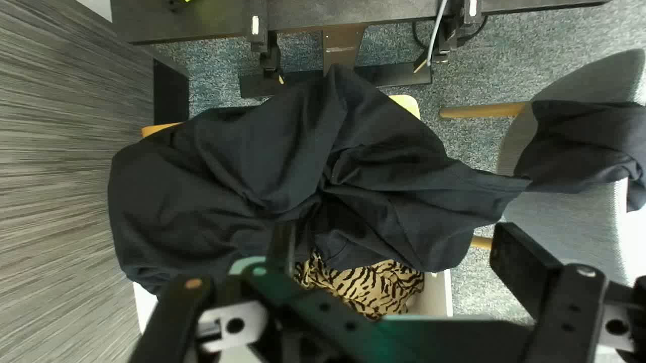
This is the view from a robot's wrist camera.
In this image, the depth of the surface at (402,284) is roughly 52.0 cm.
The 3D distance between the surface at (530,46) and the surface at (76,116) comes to 124.9 cm.
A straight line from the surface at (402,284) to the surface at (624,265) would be 28.0 cm long.
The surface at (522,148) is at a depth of 66.9 cm.
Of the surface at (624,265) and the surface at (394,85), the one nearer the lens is the surface at (624,265).
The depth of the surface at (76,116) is 67.5 cm.
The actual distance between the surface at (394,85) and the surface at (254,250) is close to 89.5 cm.
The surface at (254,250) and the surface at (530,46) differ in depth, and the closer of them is the surface at (254,250).
